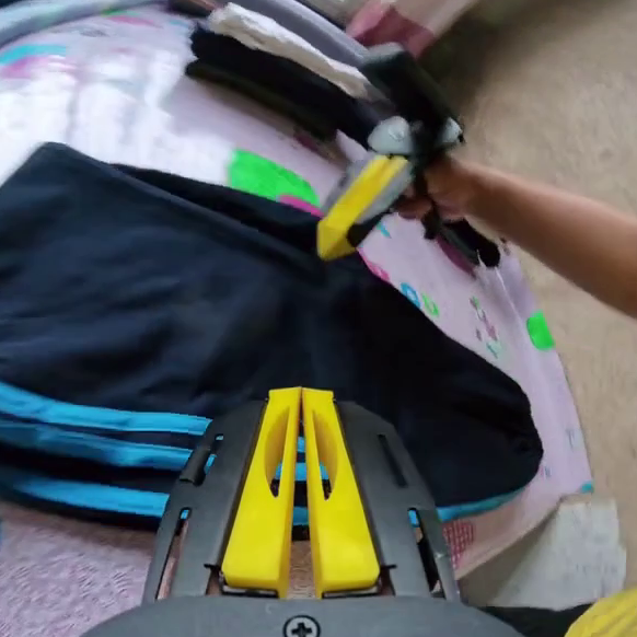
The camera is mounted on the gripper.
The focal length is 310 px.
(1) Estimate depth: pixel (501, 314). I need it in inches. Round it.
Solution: 37 in
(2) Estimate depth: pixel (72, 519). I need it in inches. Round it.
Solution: 5 in
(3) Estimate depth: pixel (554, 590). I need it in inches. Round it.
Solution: 22 in
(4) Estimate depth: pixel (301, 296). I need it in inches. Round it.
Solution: 12 in
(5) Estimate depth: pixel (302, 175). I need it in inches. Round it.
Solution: 21 in
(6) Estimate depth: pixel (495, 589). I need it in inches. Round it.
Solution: 28 in
